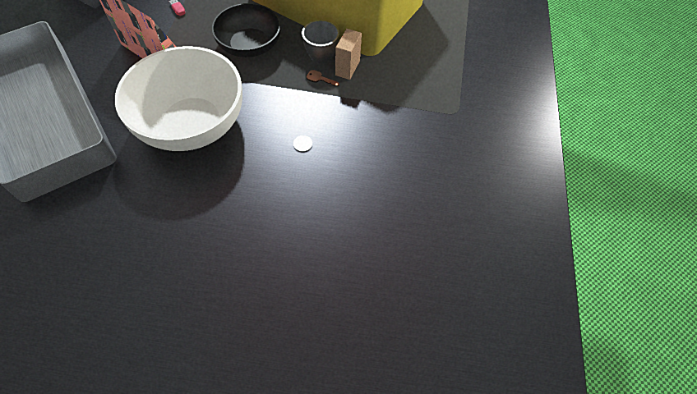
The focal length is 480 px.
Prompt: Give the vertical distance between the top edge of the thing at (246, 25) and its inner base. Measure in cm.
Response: 2.9

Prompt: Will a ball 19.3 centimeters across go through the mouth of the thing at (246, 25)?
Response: no

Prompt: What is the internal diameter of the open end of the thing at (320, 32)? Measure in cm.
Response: 4.8

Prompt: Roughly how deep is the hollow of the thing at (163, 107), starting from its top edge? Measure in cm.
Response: 5.7

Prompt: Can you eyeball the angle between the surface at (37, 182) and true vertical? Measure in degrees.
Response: 0

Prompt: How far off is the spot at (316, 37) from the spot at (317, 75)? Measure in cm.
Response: 6.3

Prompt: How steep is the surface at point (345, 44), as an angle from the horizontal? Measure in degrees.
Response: 1

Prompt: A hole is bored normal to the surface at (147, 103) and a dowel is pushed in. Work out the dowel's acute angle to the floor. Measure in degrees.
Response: 47

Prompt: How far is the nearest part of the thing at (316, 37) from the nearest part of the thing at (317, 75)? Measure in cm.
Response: 1.5

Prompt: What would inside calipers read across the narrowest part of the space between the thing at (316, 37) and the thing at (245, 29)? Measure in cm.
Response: 3.6

